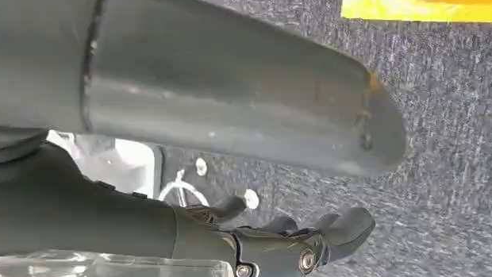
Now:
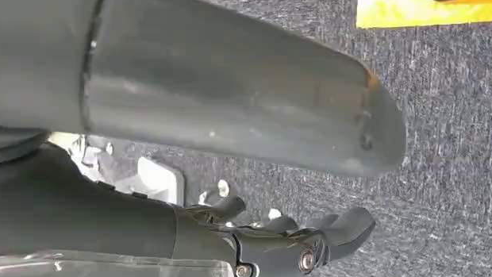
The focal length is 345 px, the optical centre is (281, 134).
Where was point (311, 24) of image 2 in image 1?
[297, 9]
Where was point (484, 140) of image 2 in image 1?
[452, 136]
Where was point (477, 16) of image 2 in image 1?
[455, 16]
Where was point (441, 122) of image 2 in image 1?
[414, 116]
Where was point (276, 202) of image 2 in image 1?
[252, 183]
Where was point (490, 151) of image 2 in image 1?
[457, 146]
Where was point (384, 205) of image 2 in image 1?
[355, 192]
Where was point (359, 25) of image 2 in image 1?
[343, 14]
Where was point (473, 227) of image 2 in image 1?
[435, 216]
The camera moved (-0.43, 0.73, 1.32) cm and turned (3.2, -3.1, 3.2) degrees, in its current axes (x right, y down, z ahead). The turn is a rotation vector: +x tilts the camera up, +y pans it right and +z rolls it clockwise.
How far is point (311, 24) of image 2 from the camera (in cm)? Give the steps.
Same point in image 1: (297, 9)
Lens distortion: small
With the camera's turn undone = (297, 9) rotated by (-3.2, 3.1, -3.2) degrees = (309, 29)
Parallax in y = 29 − 24 = 5 px, too small to triangulate
Depth ≈ 67.6 cm
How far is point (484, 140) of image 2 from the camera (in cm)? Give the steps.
Same point in image 1: (452, 136)
Lens distortion: small
With the camera's turn undone = (452, 136) rotated by (-3.2, 3.1, -3.2) degrees = (477, 145)
Parallax in x = 477 − 484 = -7 px, too small to triangulate
Depth ≈ 49.6 cm
